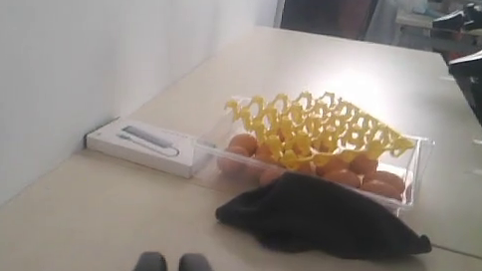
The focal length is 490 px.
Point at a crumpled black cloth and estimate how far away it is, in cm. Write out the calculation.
Position in the image: (317, 219)
Endpoints: (232, 199), (431, 244)
Span in the image = √((431 − 232)² + (244 − 199)²) = 204 px
Physical span ≈ 25.7 cm
Distance = focal length × physical span / span in the image = 490 × 25.7 / 204 = 61.7 cm
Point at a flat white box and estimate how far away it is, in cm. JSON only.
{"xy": [143, 143], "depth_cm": 79.8}
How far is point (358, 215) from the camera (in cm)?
65.1
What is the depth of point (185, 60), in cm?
121.1
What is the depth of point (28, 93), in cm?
61.6
